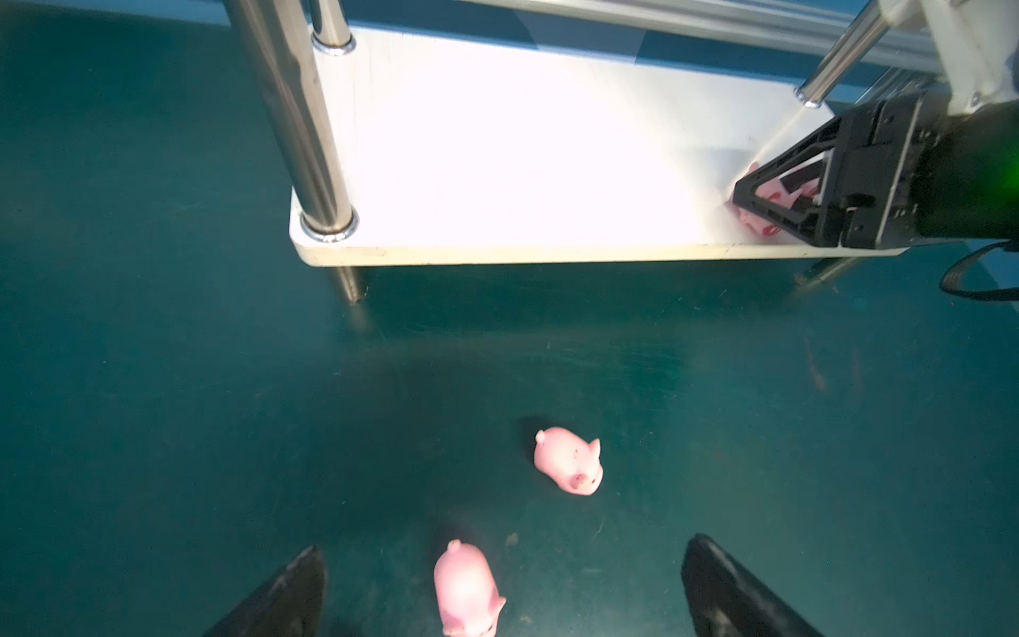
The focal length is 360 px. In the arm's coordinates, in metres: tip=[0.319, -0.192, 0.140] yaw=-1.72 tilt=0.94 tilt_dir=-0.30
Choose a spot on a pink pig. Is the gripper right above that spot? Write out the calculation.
Pink pig: pixel (472, 602)
Where the gripper would land: (457, 548)
Offset right in the picture: about 0.010 m
Offset up in the picture: about -0.023 m
Picture right, in the arm's axes = (cos(yaw), sin(yaw)) = (cos(-1.72), sin(-1.72)) = (-0.149, -0.989)
Picture up, in the arm's axes = (-sin(yaw), cos(yaw)) = (0.989, -0.149)
Move = offset right * picture right + offset up * picture up = 0.010 * (-0.149, -0.989) + (-0.023) * (0.989, -0.149) = (-0.024, -0.006) m
Goal = tip + move = (0.319, -0.192) + (-0.024, -0.006) = (0.295, -0.198) m
Distance to move = sqrt((-0.024)^2 + (-0.006)^2) = 0.025 m
Lined up (within 0.02 m)? 0.025 >= 0.02, so no
